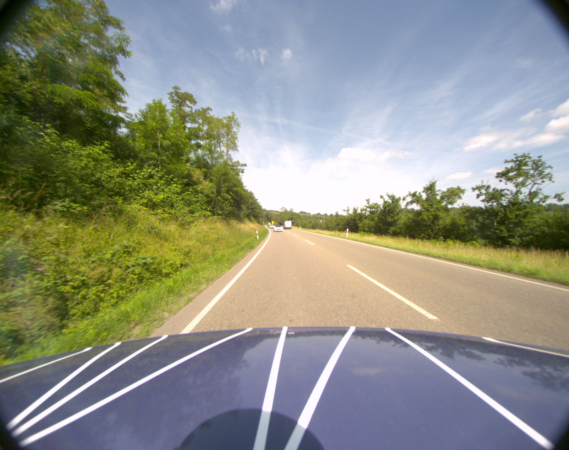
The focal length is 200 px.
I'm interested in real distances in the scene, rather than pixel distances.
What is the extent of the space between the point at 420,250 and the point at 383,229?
28.2 meters

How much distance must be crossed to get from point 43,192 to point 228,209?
66.3 ft

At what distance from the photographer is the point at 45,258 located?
407cm

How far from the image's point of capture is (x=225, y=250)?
42.5ft

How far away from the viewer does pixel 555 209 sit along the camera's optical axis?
1709cm

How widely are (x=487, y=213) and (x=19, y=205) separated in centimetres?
3221

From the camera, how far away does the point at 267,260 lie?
9286 millimetres

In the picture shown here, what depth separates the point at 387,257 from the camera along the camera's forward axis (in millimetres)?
9525

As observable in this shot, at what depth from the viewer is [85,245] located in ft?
16.3

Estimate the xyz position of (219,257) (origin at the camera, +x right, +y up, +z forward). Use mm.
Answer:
(-3388, -1547, 10230)

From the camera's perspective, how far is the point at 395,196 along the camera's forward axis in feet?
117

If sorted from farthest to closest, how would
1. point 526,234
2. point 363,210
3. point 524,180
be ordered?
point 363,210 → point 524,180 → point 526,234

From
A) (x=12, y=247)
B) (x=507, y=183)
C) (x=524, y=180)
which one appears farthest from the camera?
(x=507, y=183)

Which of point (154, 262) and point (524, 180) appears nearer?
point (154, 262)

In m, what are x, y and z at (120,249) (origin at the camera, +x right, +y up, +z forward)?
(-4.76, -0.62, 5.75)

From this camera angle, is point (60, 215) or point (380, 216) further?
point (380, 216)

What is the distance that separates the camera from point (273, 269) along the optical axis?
757 cm

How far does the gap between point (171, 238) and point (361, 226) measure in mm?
42217

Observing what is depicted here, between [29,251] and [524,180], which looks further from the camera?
[524,180]

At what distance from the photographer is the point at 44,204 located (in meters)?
5.61

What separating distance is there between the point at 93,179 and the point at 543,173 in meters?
36.8

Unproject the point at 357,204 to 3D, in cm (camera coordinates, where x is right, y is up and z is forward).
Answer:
(1805, 583, 5004)

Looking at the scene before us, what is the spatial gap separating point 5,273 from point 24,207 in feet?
10.00
